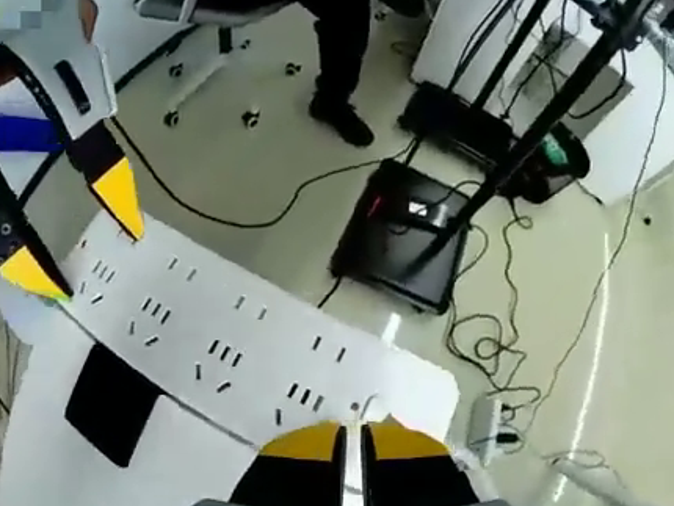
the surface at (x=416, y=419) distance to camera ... 14.1 cm
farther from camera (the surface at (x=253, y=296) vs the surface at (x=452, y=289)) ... The surface at (x=452, y=289)
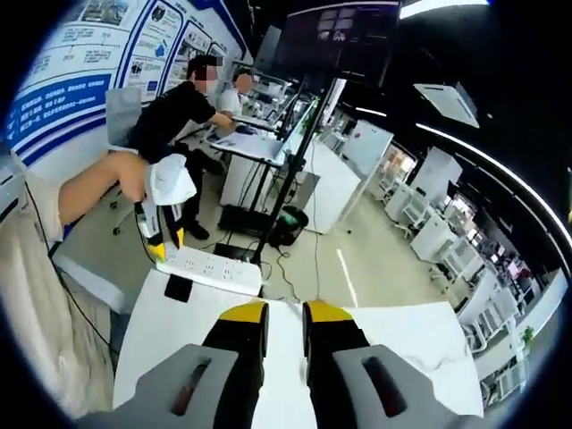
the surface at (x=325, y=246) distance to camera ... 196.0 cm
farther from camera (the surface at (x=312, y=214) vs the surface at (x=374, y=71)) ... The surface at (x=312, y=214)
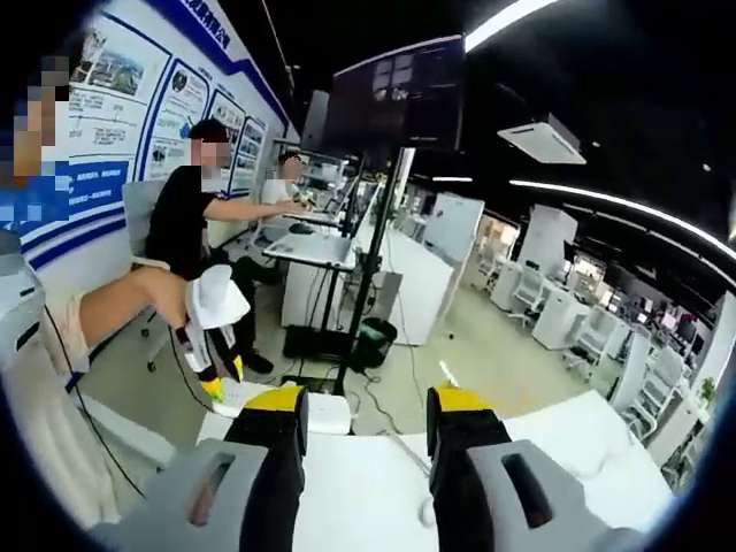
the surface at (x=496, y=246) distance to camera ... 472.8 cm
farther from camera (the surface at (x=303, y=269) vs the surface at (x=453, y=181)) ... The surface at (x=453, y=181)
